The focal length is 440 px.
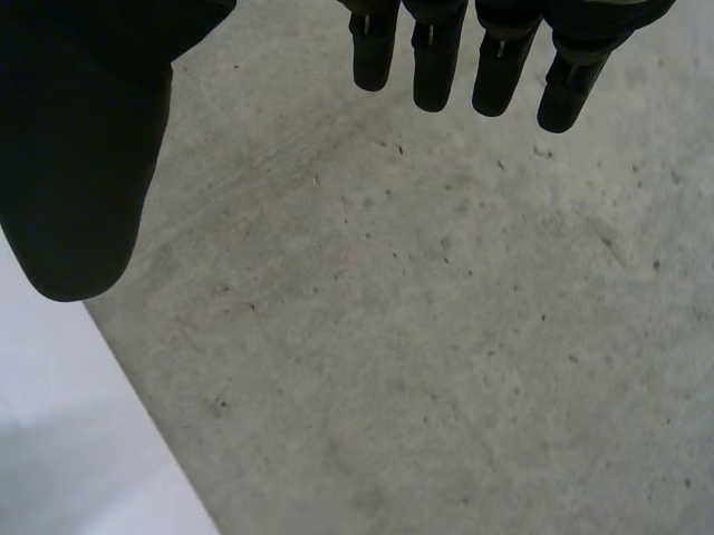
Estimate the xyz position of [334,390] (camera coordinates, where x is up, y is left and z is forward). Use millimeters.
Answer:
(-148, 22, 511)

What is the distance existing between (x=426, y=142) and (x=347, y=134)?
0.326ft

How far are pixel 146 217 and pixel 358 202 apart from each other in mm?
264

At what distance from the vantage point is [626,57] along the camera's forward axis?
0.553m

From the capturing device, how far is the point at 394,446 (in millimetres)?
502

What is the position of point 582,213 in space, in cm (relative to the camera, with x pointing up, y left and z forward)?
(6.1, -27.9, 53.1)

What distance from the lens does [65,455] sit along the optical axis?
369 millimetres

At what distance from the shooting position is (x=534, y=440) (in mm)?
499

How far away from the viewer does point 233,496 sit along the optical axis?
0.498m

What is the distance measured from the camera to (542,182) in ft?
1.761

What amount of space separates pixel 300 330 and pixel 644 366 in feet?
1.321

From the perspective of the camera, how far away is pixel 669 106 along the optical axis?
1.784 feet

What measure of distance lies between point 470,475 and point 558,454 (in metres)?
0.104

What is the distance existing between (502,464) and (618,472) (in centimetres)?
13.1

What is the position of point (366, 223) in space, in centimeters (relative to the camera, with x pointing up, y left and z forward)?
(4.9, -1.6, 53.6)

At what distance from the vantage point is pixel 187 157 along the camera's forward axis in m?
0.553

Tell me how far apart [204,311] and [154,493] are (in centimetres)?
19.6

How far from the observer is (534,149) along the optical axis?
0.542 metres
